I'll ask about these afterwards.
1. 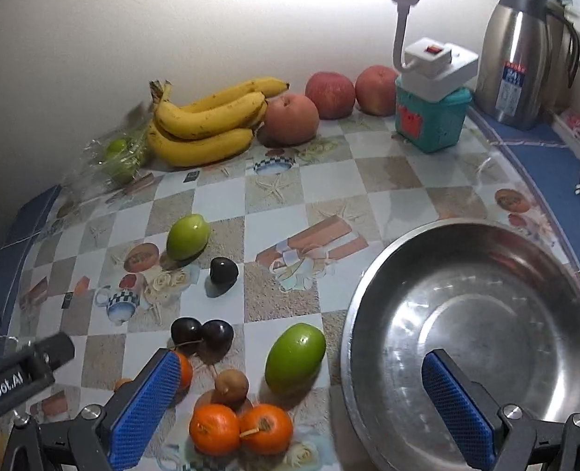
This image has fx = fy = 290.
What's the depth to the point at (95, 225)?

Estimated at 0.361 meters.

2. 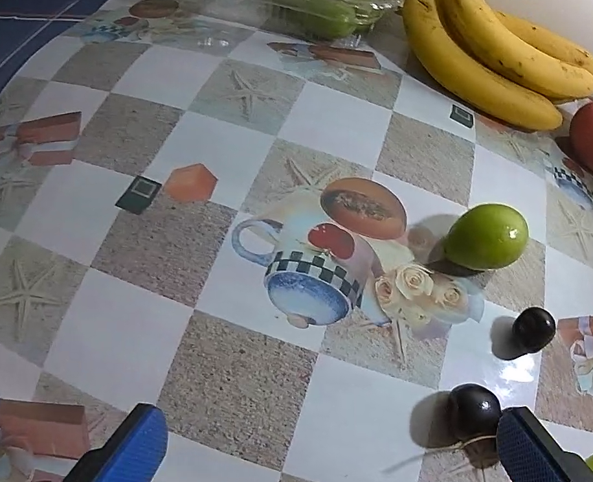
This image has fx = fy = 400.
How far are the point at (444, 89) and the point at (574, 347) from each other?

It's about 0.233 meters.

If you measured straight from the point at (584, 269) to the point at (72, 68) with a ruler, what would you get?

Just about 0.434 meters.

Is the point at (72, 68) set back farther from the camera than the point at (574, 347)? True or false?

true

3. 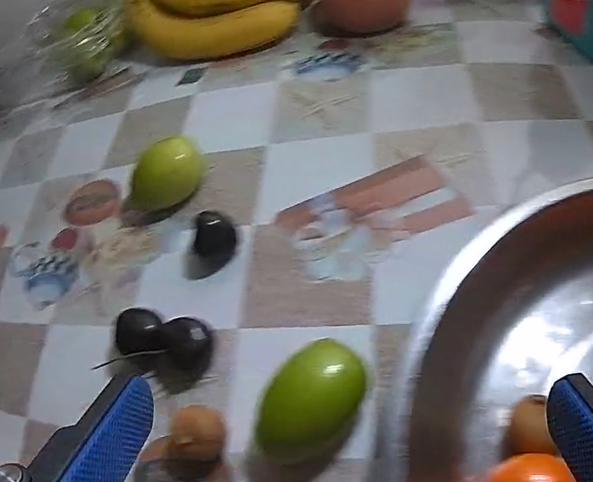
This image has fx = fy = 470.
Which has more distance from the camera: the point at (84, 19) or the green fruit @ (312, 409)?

The point at (84, 19) is farther.

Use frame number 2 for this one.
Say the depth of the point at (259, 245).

Its depth is about 0.216 meters.

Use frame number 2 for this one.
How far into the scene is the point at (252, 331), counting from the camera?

Roughly 0.194 meters.

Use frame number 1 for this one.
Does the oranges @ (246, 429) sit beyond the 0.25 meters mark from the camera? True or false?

false

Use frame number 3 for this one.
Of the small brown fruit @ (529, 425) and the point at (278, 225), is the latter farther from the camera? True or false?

true

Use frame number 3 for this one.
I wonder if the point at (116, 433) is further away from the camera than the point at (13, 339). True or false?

false

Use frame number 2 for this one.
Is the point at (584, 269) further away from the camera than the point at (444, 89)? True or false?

false

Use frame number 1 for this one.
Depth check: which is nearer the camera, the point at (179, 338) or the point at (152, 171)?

the point at (179, 338)

